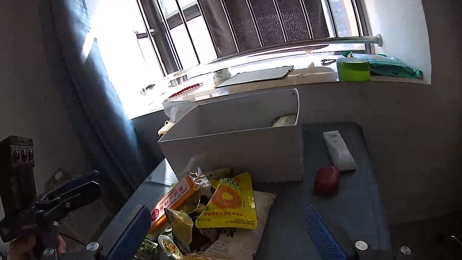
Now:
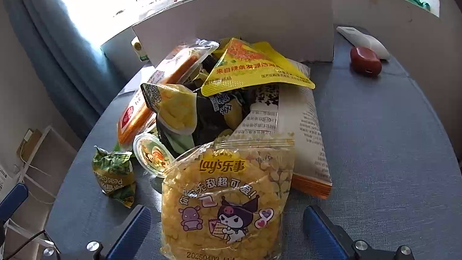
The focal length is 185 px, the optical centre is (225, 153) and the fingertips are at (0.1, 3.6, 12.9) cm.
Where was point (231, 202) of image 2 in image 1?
out of view
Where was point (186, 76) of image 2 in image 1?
[192, 201]
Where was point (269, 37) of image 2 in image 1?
[254, 164]
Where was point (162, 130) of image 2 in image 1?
[175, 237]
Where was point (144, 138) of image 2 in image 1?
[165, 237]
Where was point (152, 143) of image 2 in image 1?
[169, 241]
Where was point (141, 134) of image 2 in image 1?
[163, 235]
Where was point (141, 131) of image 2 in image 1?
[163, 229]
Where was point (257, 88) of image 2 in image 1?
[222, 228]
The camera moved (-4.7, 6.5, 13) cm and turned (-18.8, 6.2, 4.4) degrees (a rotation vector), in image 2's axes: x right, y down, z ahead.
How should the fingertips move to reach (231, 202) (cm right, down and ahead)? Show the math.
In image 1: out of view, so can't triangulate
Estimated depth ≈ 10.0 cm
Right of the camera = (x - centre x) × depth / focal length = (231 - 225) × 10.0 / 185 = 0.3 cm
Down from the camera = (y - centre y) × depth / focal length = (202 - 153) × 10.0 / 185 = 2.6 cm
From the fingertips = (right, down, depth) - fingertips = (0.3, 2.6, 10.0) - (0.1, 3.6, 12.9) = (0.2, -1.0, -2.9) cm
If I closed now, would that point be between the fingertips? maybe
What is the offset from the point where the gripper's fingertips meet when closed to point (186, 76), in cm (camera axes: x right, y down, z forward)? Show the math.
In image 1: (192, 201)
Lens distortion: too large to triangulate
Estimated depth ≈ 16.1 cm
Right of the camera ≈ -3.6 cm
Down from the camera ≈ -7.3 cm
From the fingertips = (right, down, depth) - fingertips = (-3.6, -7.3, 16.1) - (0.1, 3.6, 12.9) = (-3.7, -10.9, 3.2) cm
If I closed now, would that point be between the fingertips? no
